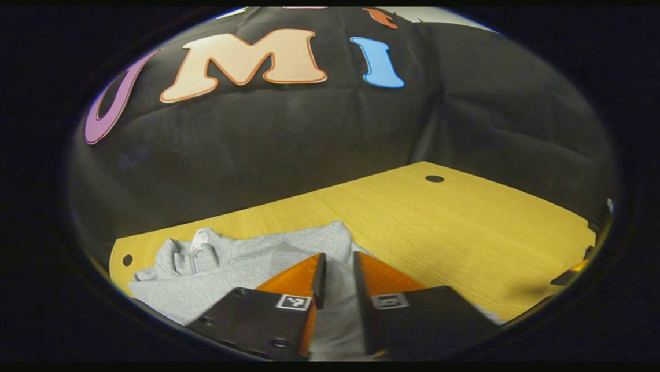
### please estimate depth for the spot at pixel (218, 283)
164 millimeters

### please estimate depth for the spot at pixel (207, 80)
253 millimeters

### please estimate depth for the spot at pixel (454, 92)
425 millimeters

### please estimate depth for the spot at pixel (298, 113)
361 millimeters

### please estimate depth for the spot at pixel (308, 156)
404 millimeters

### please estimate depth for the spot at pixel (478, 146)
452 millimeters

